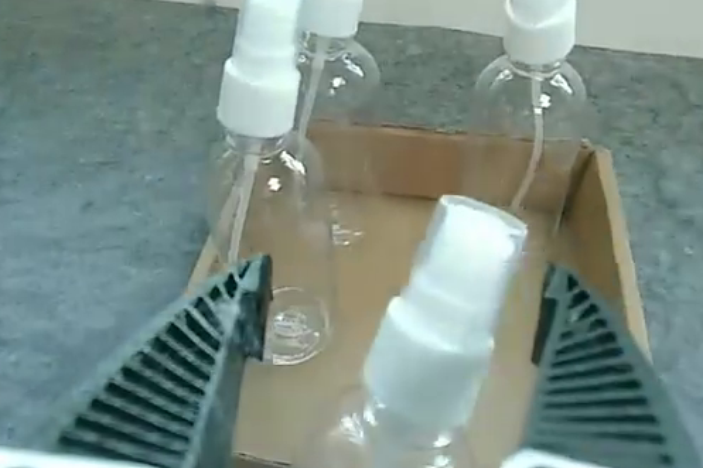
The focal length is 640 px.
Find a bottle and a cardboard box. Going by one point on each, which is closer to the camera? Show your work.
Bottle: pixel (266, 188), depth ~ 20.2 cm
Cardboard box: pixel (417, 163), depth ~ 30.0 cm
Comparison: 20.2 < 30.0
Answer: bottle
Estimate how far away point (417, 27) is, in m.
0.43
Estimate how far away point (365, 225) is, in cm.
29.8
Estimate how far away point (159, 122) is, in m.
0.37
